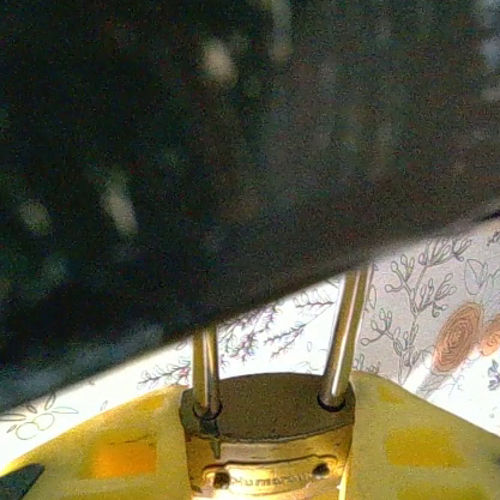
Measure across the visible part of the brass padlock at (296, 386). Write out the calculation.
Actual span ≈ 2.8 cm
Edge pixels: (193, 375), (353, 393)
Apparent span = √((353 - 193)² + (393 - 375)²) = 161 px
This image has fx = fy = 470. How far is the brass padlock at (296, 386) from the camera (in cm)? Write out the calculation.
Distance from the camera = focal length × actual span / apparent span = 470 × 2.8 / 161 = 8.2 cm
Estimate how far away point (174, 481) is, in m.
0.06
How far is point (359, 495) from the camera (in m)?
0.06
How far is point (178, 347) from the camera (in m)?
0.13
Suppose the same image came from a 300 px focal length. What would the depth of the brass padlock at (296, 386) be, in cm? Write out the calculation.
Distance from the camera = focal length × actual span / apparent span = 300 × 2.8 / 161 = 5.2 cm
